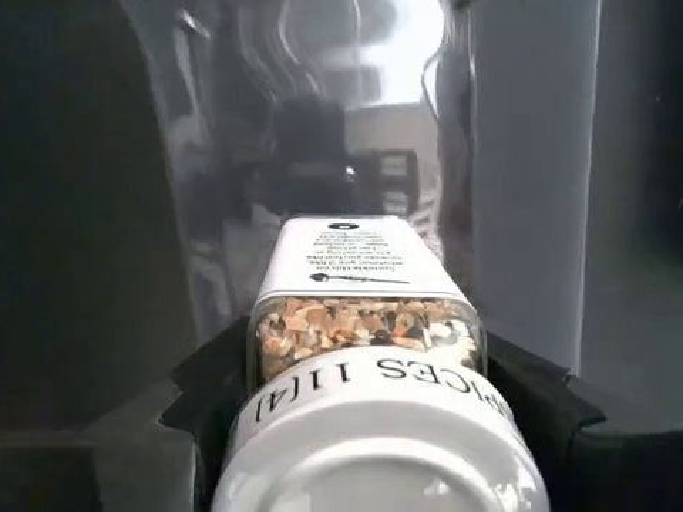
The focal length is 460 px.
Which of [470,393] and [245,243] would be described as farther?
[245,243]

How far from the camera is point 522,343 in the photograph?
26.2 cm

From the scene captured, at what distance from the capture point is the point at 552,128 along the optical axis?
0.748 feet

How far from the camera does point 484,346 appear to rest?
0.280 feet

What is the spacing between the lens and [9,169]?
0.699 ft

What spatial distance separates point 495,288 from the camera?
0.250 m

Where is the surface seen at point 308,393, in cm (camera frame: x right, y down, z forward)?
(-0.5, 1.9, 6.2)

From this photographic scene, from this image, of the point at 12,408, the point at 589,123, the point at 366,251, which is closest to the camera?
the point at 366,251

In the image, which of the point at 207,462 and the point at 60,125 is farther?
the point at 60,125

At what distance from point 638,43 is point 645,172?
0.061m

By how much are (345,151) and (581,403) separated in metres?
0.174

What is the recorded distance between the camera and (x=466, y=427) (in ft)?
0.193

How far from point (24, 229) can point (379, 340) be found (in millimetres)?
223

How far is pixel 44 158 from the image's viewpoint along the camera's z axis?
21.3cm

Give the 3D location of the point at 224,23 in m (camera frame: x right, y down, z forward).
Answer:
(-0.052, -0.103, 0.198)

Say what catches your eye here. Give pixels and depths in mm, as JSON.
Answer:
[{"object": "white-lidded jar", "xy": [367, 373], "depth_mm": 65}]

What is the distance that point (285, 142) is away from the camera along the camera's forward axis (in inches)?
8.59

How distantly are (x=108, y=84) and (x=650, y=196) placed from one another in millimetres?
272
